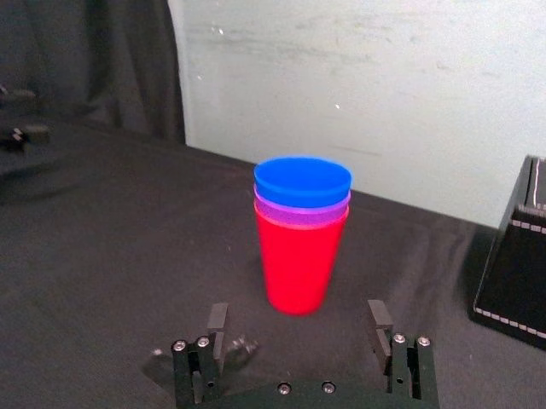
Compare the depth of the surface at <502, 212> and the black stitched box at <512, 289>. Which is farther?
The surface at <502, 212>

From the surface at <415, 54>, how far is the black stitched box at <512, 289>? In centimeters, please.
50.9 cm

What's the camera depth reading for the surface at <52, 118>? In centimeters, please.
73.6 cm

